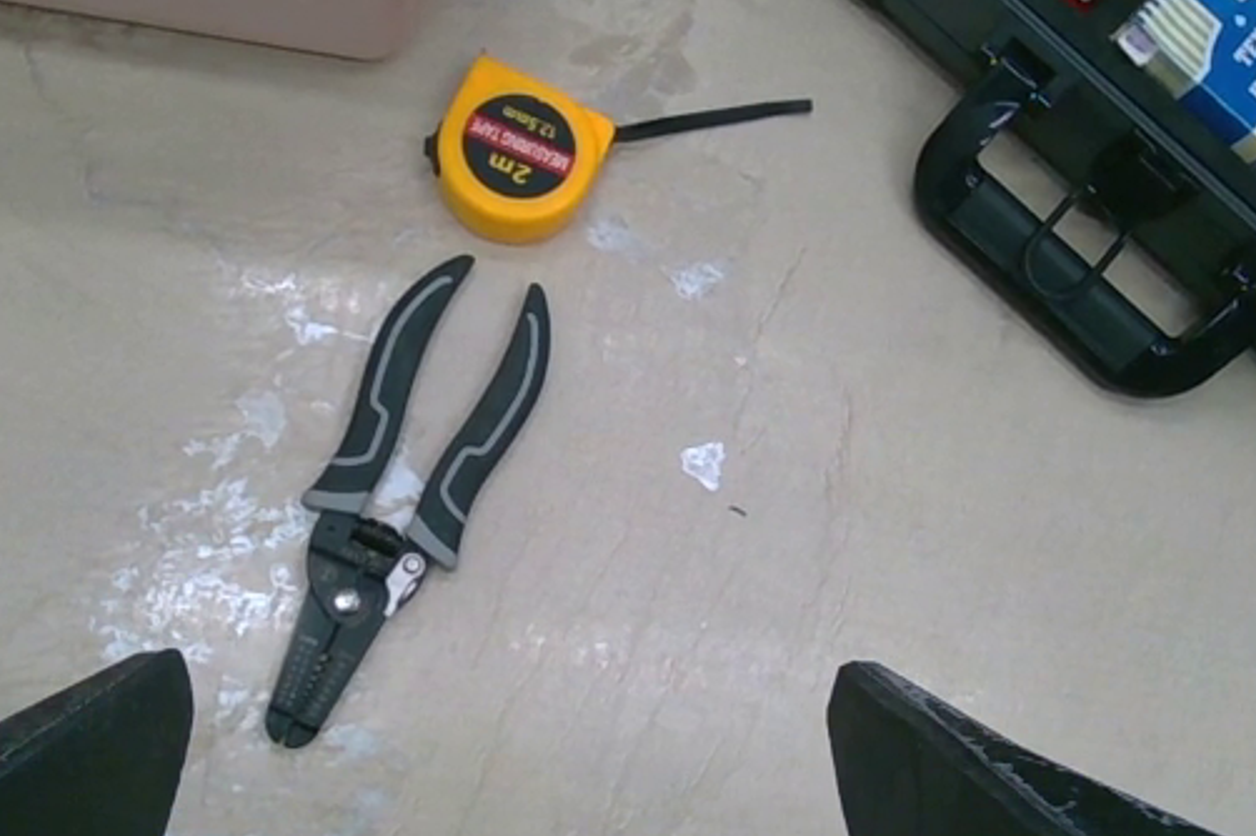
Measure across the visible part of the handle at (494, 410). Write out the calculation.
Real size ≈ 9.8 cm
Endpoints: (425, 555), (547, 302)
Apparent size = √((547 - 425)² + (555 - 302)²) = 281 px
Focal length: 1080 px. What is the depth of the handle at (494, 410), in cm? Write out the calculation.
Depth = focal length · real size / apparent size = 1080 · 9.8 / 281 = 37.7 cm
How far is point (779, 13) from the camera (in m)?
0.43
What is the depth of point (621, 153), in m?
0.41
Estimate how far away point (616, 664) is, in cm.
37.3
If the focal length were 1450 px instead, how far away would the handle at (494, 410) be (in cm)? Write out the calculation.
Depth = focal length · real size / apparent size = 1450 · 9.8 / 281 = 50.6 cm
